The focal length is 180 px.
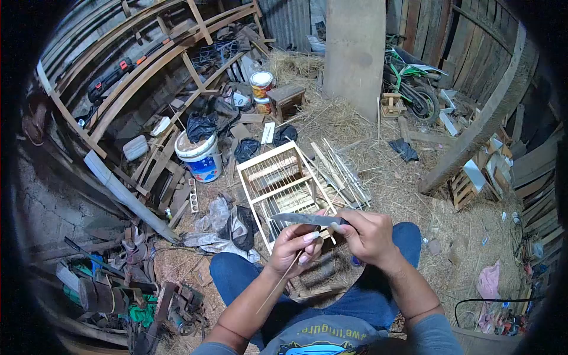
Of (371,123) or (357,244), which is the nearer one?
(357,244)

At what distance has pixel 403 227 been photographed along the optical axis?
491 mm

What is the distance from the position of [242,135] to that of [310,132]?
1.790 ft

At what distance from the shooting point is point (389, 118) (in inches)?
54.04

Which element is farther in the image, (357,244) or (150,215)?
(150,215)

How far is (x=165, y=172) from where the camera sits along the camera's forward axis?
1210 millimetres

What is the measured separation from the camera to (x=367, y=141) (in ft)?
4.165

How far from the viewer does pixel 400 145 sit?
120.8 cm

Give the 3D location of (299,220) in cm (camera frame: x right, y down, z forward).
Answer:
(1.4, 5.8, 28.0)

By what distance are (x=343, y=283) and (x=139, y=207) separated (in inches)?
49.90

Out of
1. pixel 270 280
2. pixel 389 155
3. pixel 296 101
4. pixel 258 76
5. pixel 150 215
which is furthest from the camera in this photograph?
pixel 296 101

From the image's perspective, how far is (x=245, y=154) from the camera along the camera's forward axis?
4.284ft

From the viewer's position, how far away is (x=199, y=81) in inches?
44.47

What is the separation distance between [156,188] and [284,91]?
1319 millimetres

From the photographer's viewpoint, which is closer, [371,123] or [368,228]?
[368,228]

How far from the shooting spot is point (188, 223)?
1116mm

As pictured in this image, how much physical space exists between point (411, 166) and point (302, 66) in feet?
4.724

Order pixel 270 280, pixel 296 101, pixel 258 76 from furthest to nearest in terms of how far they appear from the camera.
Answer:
pixel 296 101, pixel 258 76, pixel 270 280

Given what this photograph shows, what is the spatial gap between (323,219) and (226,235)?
2.865 feet

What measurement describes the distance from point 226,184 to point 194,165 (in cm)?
27.5

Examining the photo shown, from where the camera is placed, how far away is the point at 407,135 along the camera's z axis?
3.854 feet

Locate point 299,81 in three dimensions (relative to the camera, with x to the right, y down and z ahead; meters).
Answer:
(0.082, -1.009, 1.631)

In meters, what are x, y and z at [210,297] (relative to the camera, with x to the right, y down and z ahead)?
(-0.471, 0.677, 0.838)
